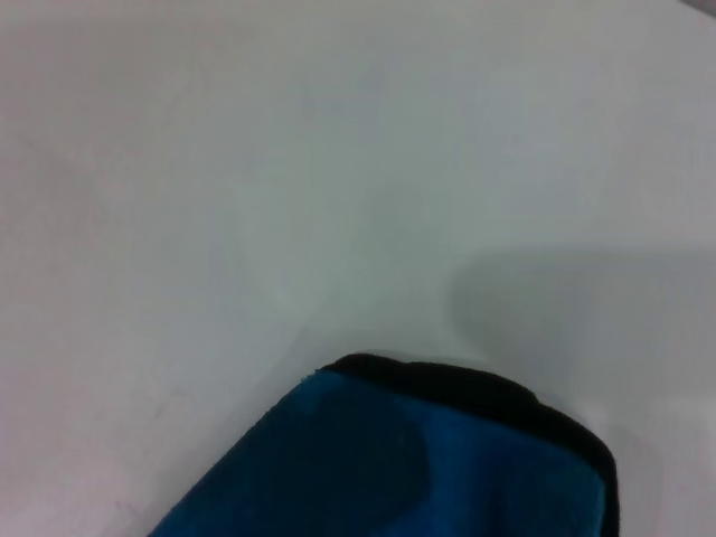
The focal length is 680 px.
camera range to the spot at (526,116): 236 mm
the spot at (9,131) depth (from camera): 214 mm
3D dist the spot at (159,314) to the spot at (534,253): 119 mm
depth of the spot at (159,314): 202 mm
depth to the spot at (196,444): 193 mm
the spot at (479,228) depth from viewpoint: 222 mm
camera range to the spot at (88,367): 196 mm
